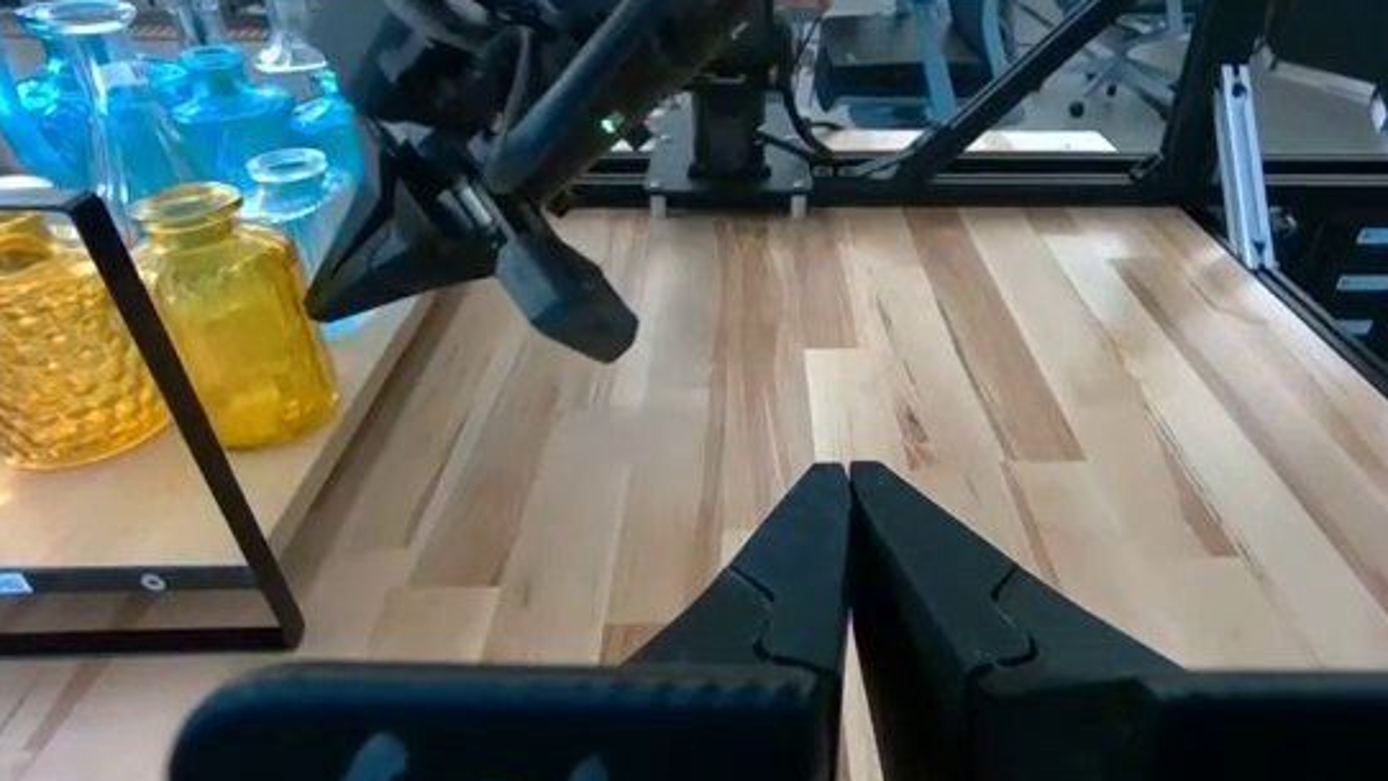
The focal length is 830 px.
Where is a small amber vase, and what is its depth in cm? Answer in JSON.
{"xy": [218, 265], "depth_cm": 31.1}
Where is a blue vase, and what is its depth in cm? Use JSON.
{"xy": [236, 111], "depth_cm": 43.8}
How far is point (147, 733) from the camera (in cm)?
27.9
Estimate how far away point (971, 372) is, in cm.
46.8
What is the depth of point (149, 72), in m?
0.378
